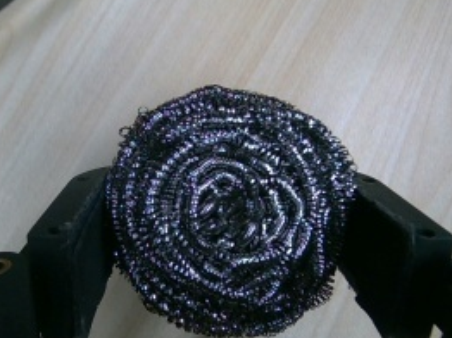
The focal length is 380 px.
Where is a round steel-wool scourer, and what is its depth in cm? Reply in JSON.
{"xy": [232, 188], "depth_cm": 8.0}
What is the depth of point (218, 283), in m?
0.080
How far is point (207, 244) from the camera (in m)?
0.080
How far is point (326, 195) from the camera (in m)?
0.083
